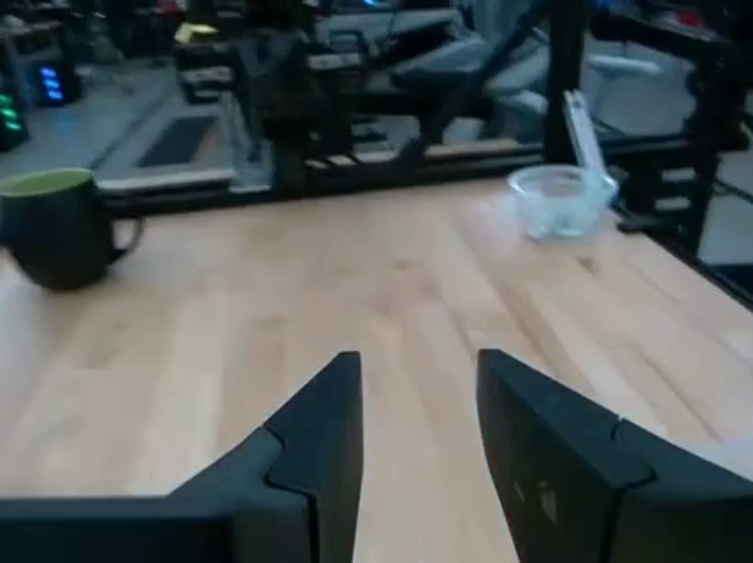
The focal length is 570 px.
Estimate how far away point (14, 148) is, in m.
3.689
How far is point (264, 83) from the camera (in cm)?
51.7
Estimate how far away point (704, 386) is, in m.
0.384
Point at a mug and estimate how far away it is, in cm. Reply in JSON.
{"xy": [55, 213], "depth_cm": 52.6}
